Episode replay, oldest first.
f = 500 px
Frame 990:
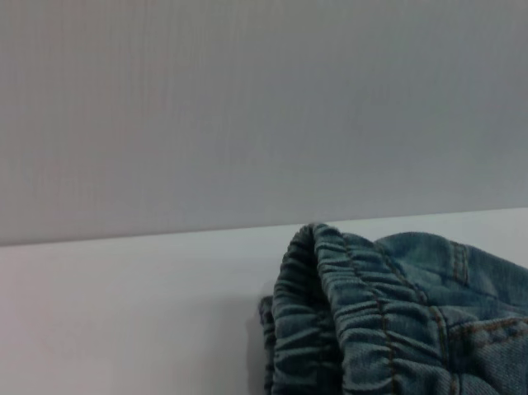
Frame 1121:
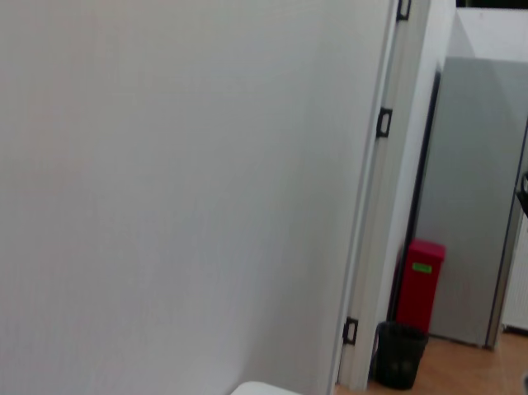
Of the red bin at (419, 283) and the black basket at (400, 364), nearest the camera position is the black basket.
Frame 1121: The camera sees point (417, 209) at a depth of 266.7 centimeters.
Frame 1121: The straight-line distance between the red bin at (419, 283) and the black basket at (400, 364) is 56.0 centimeters.
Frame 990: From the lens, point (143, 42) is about 24.5 centimeters away.
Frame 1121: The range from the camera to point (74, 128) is 33.5 centimeters.
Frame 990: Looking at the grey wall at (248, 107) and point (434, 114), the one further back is point (434, 114).
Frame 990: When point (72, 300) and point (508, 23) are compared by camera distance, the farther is point (508, 23).
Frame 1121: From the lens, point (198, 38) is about 44.9 centimeters away.
